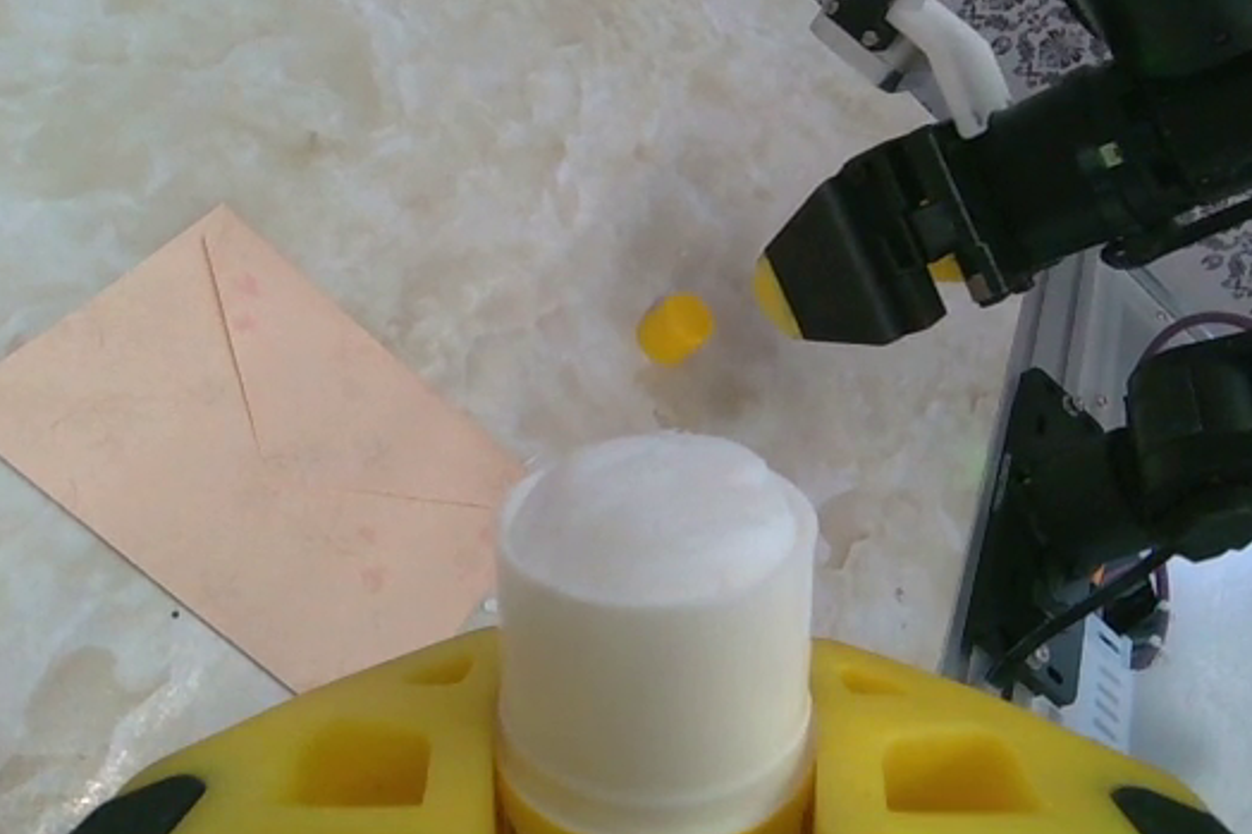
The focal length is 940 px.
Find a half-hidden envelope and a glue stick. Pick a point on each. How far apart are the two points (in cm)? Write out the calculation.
Half-hidden envelope: at (211, 417), depth ≈ 30.4 cm
Glue stick: at (655, 555), depth ≈ 6.1 cm
Gap across the image ≈ 14.3 cm
Depth gap = 30.4 − 6.1 = 24.3 cm
Distance = √(gap across the image² + depth gap²) = √(14.3² + 24.3²) = 28.2 cm
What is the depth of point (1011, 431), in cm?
54.0
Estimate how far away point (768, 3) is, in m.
0.611
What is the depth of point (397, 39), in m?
0.423
